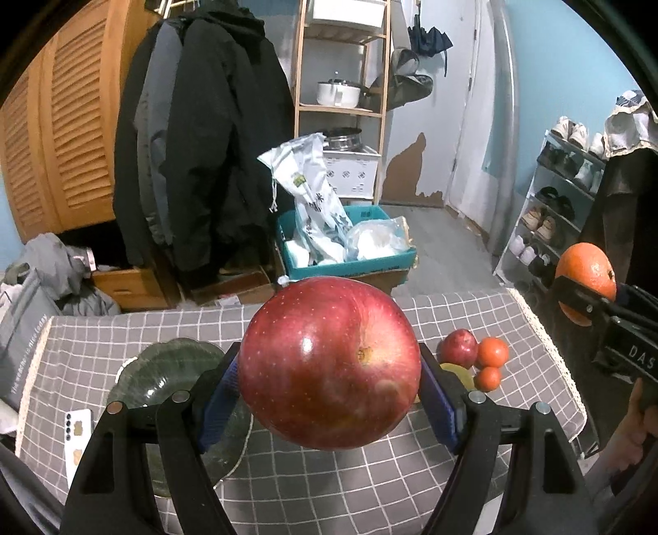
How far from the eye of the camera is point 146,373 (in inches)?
12.33

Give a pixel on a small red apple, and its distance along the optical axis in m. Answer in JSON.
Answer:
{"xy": [457, 347], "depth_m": 0.372}

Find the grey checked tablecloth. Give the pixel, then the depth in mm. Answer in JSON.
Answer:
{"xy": [329, 486], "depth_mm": 230}

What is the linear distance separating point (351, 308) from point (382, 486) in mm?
304

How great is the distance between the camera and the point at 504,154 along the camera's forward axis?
115.6 cm

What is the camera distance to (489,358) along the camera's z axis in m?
0.363

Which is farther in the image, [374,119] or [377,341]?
[374,119]

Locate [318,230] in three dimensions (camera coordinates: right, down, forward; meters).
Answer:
(-0.022, -0.125, 0.661)

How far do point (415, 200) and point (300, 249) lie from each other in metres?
1.483

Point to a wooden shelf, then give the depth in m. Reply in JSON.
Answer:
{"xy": [329, 109], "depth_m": 0.679}

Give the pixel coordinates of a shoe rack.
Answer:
[564, 198]

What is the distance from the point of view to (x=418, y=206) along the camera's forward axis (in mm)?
1867

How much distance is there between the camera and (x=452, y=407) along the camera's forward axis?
0.064 m

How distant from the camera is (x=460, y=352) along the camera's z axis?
1.197 ft

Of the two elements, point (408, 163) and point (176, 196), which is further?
point (408, 163)

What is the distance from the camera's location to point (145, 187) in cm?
47.7

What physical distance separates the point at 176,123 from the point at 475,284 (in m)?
1.407

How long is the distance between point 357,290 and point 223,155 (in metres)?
0.569

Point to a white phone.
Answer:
[78,432]

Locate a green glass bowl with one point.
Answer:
(164, 374)

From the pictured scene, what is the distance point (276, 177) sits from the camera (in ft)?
1.749

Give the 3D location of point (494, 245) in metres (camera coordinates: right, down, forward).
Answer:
(1.103, -0.213, 1.385)

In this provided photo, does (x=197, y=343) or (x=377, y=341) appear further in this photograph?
(x=197, y=343)
